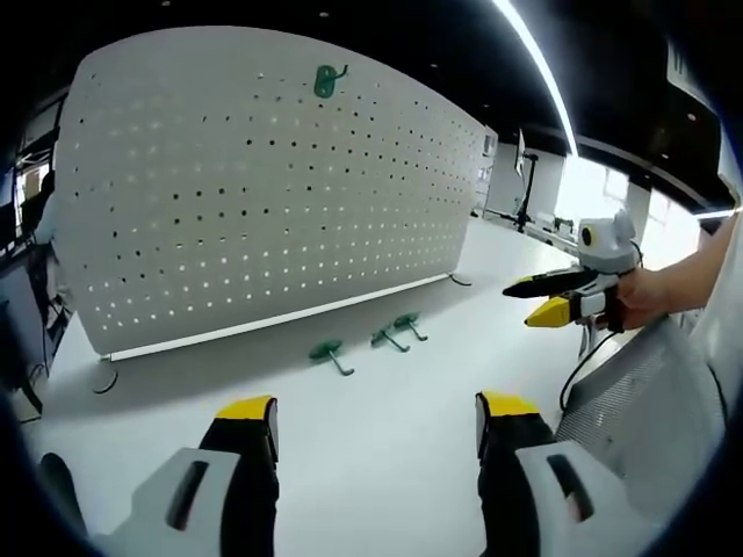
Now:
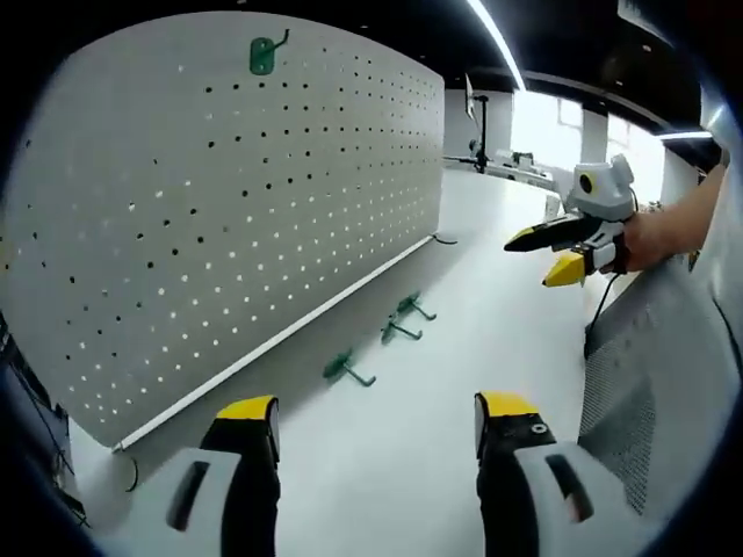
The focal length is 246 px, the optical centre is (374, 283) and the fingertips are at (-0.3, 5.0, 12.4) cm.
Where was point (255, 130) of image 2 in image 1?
[306, 141]
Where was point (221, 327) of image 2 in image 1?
[218, 293]
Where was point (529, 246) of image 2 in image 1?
[528, 294]
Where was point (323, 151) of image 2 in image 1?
[360, 172]
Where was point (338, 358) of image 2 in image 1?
[326, 345]
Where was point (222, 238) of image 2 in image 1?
[240, 220]
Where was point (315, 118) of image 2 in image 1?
[359, 143]
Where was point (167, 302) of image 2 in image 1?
[180, 256]
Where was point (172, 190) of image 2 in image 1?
[209, 169]
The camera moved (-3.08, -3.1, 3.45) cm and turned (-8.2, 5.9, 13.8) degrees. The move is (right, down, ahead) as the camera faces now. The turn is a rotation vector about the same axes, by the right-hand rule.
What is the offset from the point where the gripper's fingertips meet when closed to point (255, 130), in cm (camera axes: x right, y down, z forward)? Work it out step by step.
Match in image 1: (306, 141)
Lens distortion: too large to triangulate
Estimated depth ≈ 17.2 cm
Right of the camera ≈ -10.8 cm
Down from the camera ≈ -13.9 cm
From the fingertips = (right, down, depth) - fingertips = (-10.8, -13.9, 17.2) - (-0.3, 5.0, 12.4) = (-10.5, -18.9, 4.8) cm
Would the fingertips close on that exact spot? no
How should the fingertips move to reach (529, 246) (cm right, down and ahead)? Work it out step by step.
Match in image 1: (528, 294)
Lens distortion: too large to triangulate
Estimated depth ≈ 26.7 cm
Right of the camera ≈ 19.9 cm
Down from the camera ≈ -4.7 cm
From the fingertips = (right, down, depth) - fingertips = (19.9, -4.7, 26.7) - (-0.3, 5.0, 12.4) = (20.2, -9.7, 14.3) cm
Would the fingertips close on that exact spot? no
